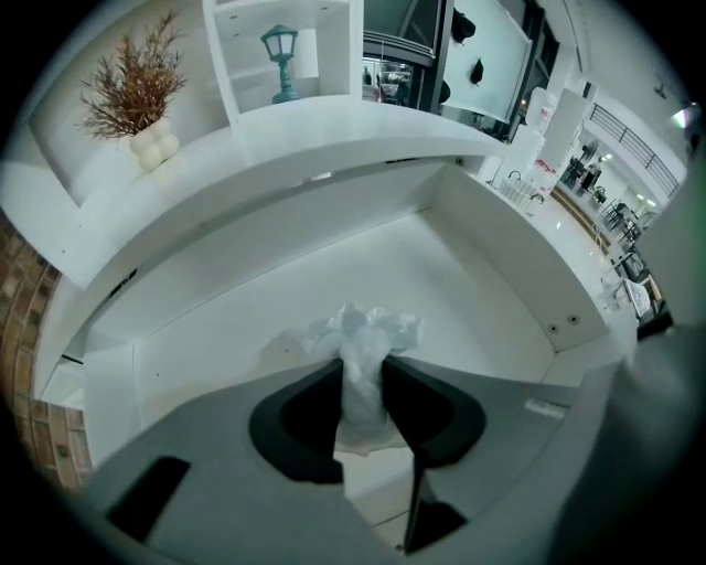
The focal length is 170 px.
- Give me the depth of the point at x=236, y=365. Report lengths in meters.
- 0.134 metres
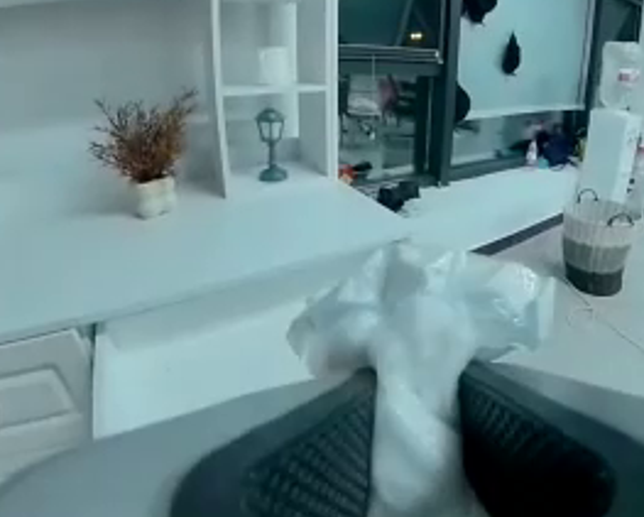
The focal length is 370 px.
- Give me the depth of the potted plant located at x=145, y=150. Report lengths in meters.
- 0.753 metres
